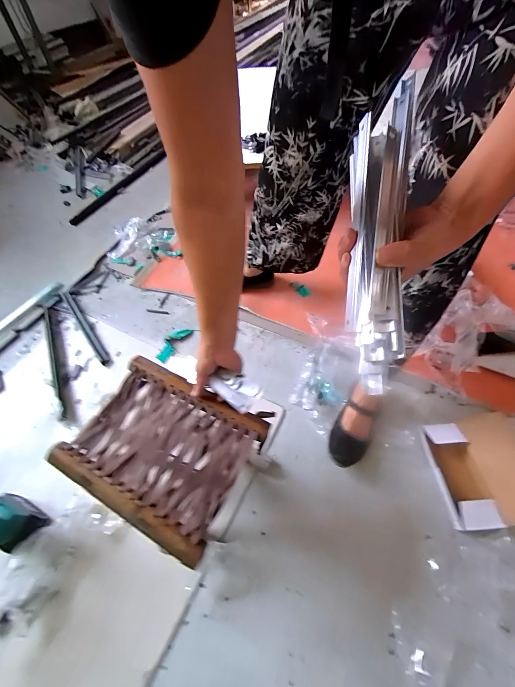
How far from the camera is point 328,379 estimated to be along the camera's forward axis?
0.824m

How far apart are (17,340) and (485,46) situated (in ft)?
4.253

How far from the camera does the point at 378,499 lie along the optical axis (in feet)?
2.235

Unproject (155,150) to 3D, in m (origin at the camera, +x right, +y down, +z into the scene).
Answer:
(-0.623, -1.174, 1.813)

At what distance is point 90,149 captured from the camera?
176.3 centimetres

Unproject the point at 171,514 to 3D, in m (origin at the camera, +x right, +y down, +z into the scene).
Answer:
(-0.131, 0.260, 0.453)

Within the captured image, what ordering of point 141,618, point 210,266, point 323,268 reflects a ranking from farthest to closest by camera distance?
point 323,268
point 141,618
point 210,266

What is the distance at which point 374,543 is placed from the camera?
2.084 feet

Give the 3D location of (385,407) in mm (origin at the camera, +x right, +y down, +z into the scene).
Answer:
(337, 169, 782)

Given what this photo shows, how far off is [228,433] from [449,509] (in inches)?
20.46

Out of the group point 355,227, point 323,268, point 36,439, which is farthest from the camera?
point 323,268

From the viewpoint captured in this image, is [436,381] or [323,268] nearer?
[436,381]

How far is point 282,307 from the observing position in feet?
3.402

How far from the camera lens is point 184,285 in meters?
1.180

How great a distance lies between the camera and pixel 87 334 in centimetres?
100.9

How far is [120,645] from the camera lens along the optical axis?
22.37 inches

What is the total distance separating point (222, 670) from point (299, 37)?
3.425ft

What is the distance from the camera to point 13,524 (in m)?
0.604

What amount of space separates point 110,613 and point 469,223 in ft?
2.900

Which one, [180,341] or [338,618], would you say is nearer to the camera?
[338,618]

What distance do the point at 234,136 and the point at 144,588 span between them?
2.623ft

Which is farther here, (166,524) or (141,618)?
(141,618)

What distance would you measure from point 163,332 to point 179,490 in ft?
2.071
